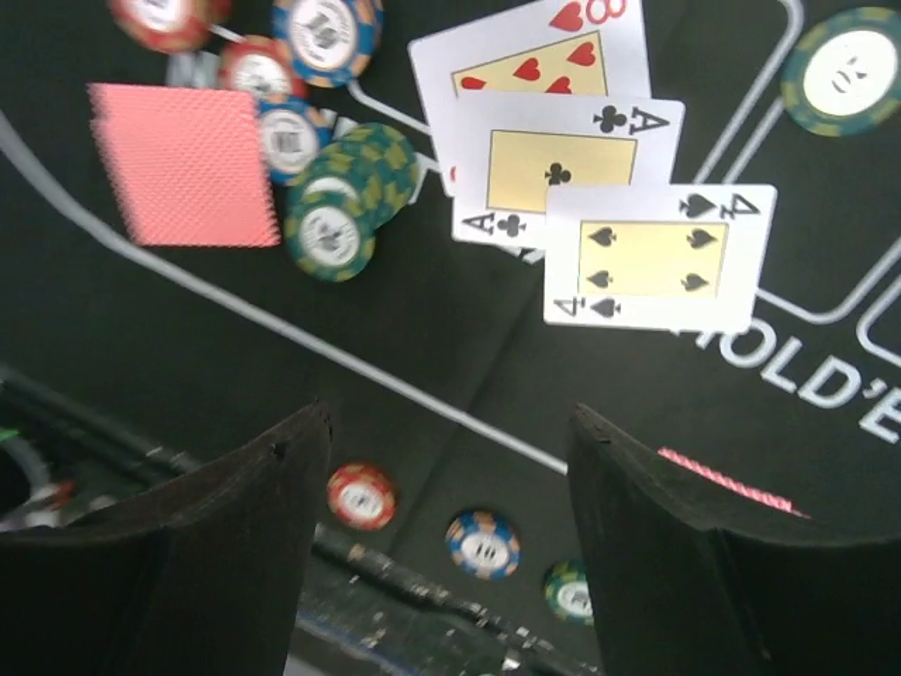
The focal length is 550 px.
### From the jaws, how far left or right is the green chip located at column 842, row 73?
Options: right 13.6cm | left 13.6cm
right 13.6cm

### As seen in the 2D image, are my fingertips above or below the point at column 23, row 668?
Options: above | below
above

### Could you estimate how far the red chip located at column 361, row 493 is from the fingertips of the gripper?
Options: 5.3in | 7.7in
7.7in

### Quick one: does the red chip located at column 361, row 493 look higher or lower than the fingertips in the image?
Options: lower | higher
lower

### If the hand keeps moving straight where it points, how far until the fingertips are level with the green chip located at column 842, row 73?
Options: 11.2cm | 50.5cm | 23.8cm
11.2cm

